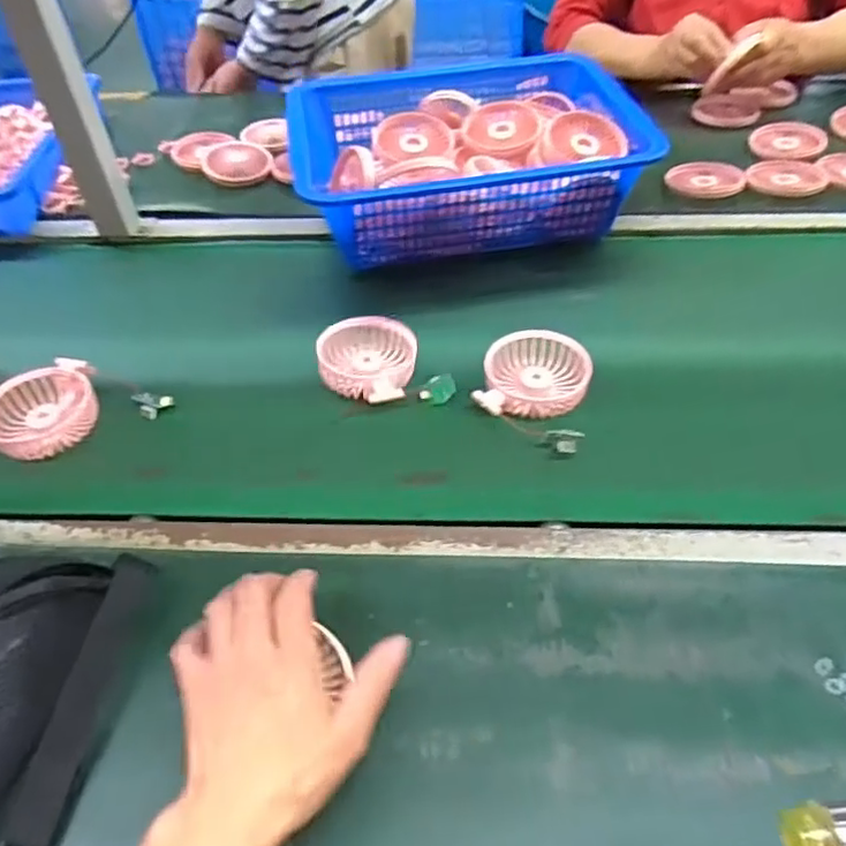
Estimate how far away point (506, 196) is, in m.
0.761
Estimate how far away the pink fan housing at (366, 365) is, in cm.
61.3
